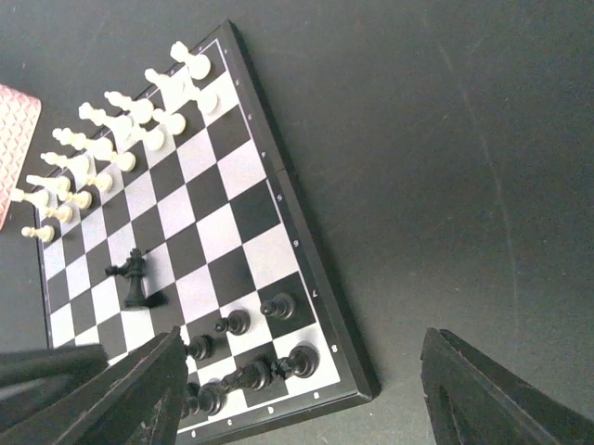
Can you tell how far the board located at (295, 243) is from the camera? 21.7 centimeters from the camera.
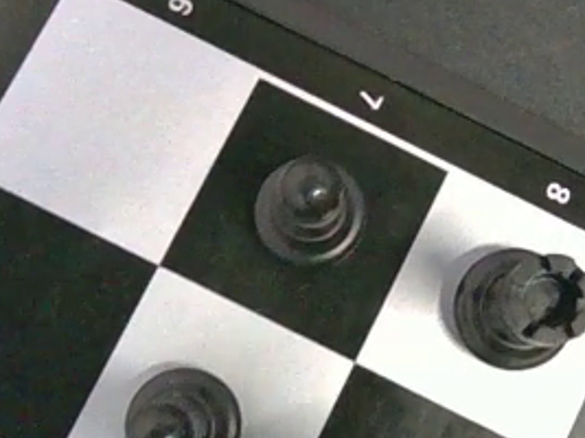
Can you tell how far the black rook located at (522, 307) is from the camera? 10.1 centimeters from the camera.
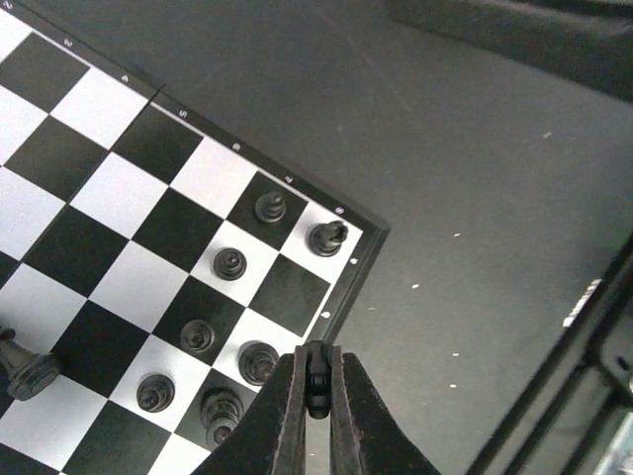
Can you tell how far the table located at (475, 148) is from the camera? 25.7 centimeters from the camera.
